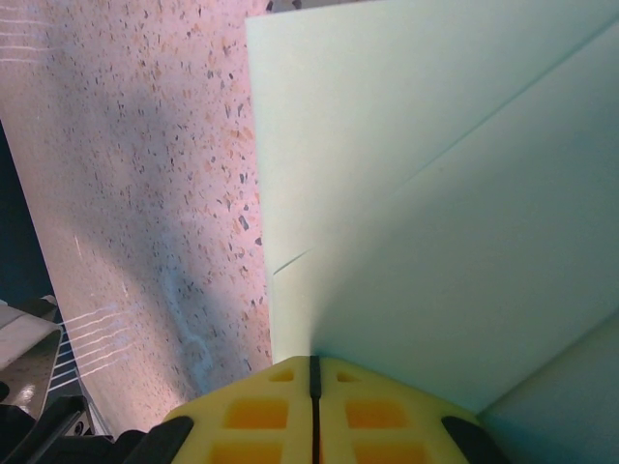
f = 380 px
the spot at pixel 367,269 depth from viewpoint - 7.3 centimetres
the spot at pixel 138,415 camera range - 31.3 centimetres
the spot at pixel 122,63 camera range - 14.2 centimetres
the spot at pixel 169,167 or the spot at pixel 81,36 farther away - the spot at pixel 81,36
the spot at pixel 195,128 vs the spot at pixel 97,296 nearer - the spot at pixel 195,128
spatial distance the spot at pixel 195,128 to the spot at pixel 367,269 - 7.1 centimetres
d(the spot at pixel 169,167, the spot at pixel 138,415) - 26.6 centimetres
